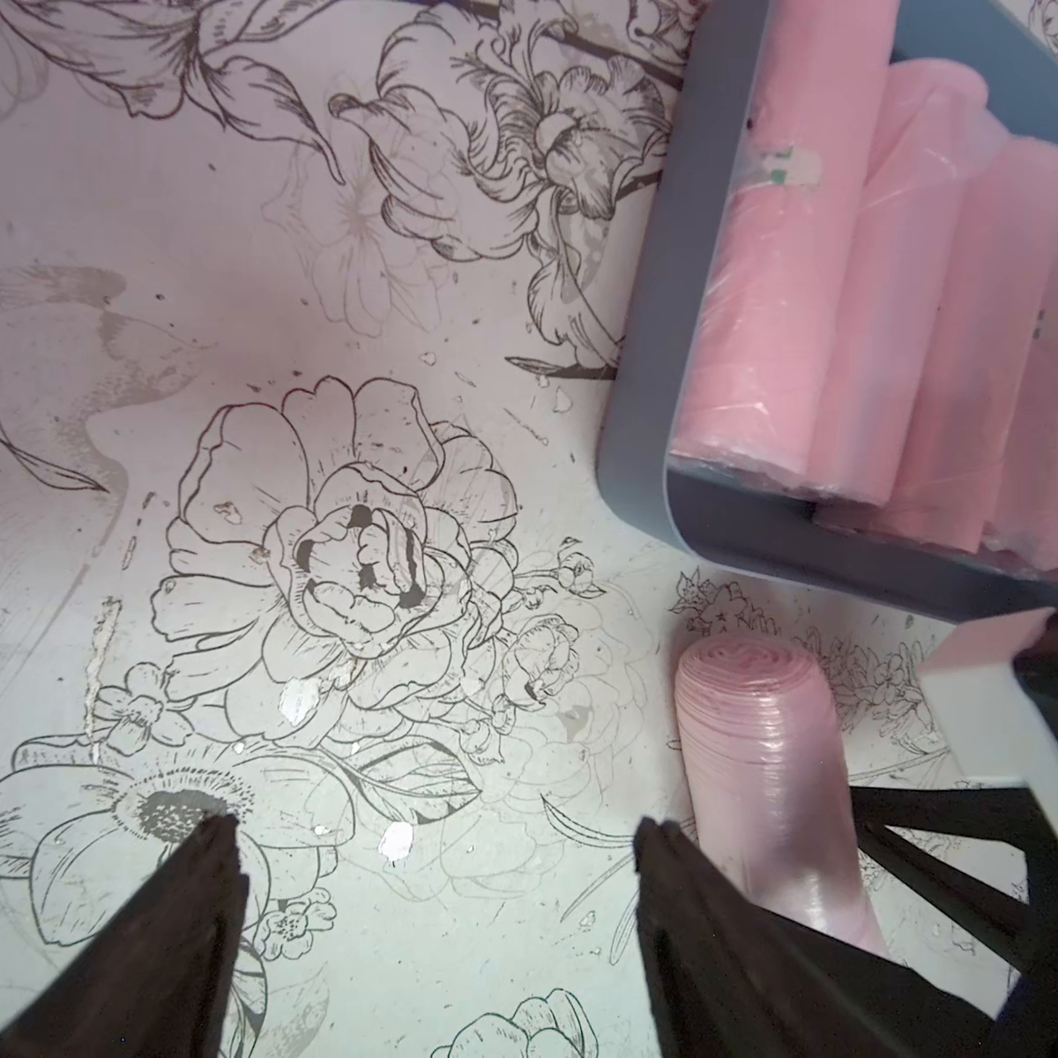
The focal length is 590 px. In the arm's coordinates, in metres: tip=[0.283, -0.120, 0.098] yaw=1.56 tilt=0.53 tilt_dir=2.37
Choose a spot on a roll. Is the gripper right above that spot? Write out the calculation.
Roll: at (761, 761)
Where the gripper would land: (333, 671)
Offset right in the picture ≈ 0.134 m
Offset up in the picture ≈ -0.035 m
Picture right, in the arm's axes = (cos(yaw), sin(yaw)) = (cos(1.56), sin(1.56)) = (0.011, 1.000)
Picture up, in the arm's axes = (-sin(yaw), cos(yaw)) = (-1.000, 0.011)
Move = offset right × picture right + offset up × picture up = 0.134 × (0.011, 1.000) + (-0.035) × (-1.000, 0.011) = (0.036, 0.134) m
Target = tip + move = (0.283, -0.120) + (0.036, 0.134) = (0.319, 0.014) m
Distance to move = √(0.036² + 0.134²) = 0.139 m
Lined up (within 0.02 m)? 0.139 ≥ 0.02, so no
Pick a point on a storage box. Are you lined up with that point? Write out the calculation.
Storage box: at (641, 367)
Where the gripper would land: (333, 671)
Offset right in the picture ≈ 0.092 m
Offset up in the picture ≈ 0.085 m
Picture right, in the arm's axes = (cos(yaw), sin(yaw)) = (cos(1.56), sin(1.56)) = (0.011, 1.000)
Picture up, in the arm's axes = (-sin(yaw), cos(yaw)) = (-1.000, 0.011)
Move = offset right × picture right + offset up × picture up = 0.092 × (0.011, 1.000) + 0.085 × (-1.000, 0.011) = (-0.084, 0.093) m
Target = tip + move = (0.283, -0.120) + (-0.084, 0.093) = (0.199, -0.027) m
Distance to move = √((-0.084)² + 0.093²) = 0.125 m
Lined up (within 0.02 m)? 0.125 ≥ 0.02, so no
